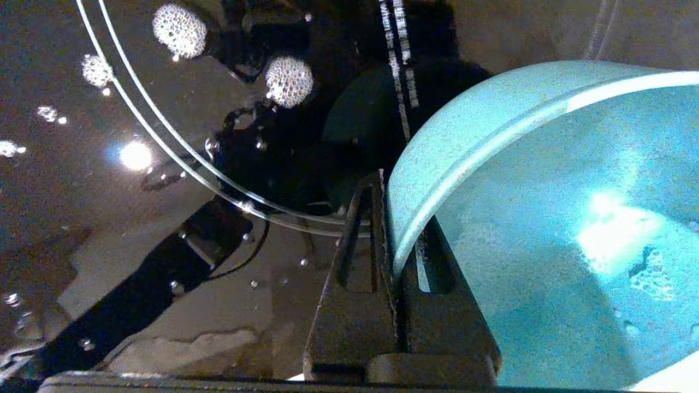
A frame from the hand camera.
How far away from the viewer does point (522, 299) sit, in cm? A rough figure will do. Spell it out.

Seventeen centimetres

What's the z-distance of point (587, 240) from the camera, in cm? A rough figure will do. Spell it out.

Sixteen centimetres

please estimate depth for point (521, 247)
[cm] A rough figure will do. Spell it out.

Seventeen centimetres

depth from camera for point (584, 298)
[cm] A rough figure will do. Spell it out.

Sixteen centimetres

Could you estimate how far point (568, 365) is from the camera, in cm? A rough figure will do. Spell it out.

Fifteen centimetres

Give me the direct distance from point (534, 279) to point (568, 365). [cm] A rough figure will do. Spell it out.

Four centimetres

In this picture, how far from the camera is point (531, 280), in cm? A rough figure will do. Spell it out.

Seventeen centimetres

